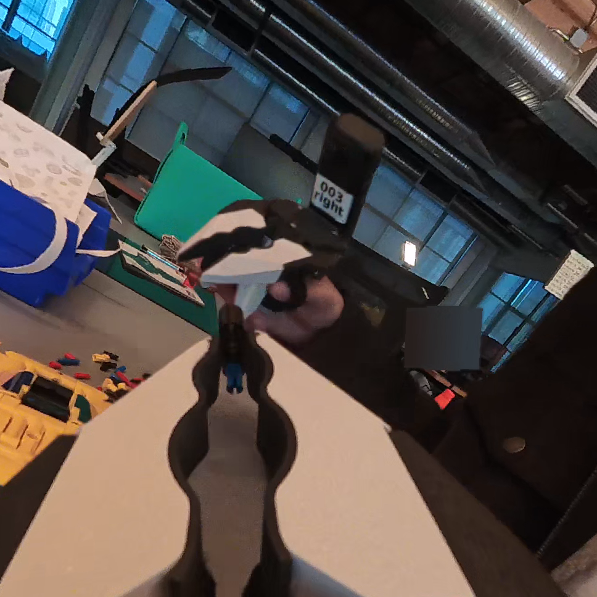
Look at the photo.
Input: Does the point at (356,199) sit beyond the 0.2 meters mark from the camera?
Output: Yes
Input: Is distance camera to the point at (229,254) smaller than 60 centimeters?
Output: Yes
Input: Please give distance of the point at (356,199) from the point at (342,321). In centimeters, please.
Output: About 11 centimeters
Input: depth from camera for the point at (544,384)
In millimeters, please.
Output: About 403 millimeters
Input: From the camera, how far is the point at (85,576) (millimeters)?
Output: About 59 millimeters
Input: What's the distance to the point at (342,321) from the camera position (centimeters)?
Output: About 47 centimeters
